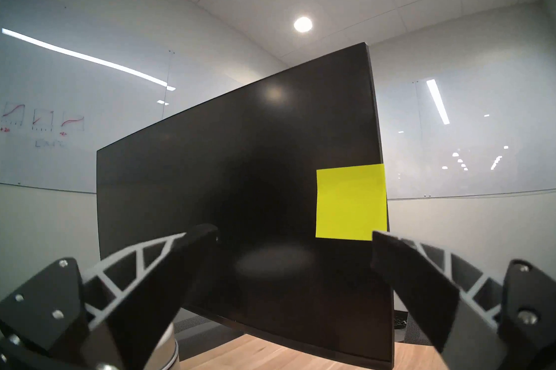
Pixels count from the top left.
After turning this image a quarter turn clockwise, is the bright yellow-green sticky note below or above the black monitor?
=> Below
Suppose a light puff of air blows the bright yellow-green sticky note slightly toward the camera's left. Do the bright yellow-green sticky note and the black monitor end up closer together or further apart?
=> Closer together
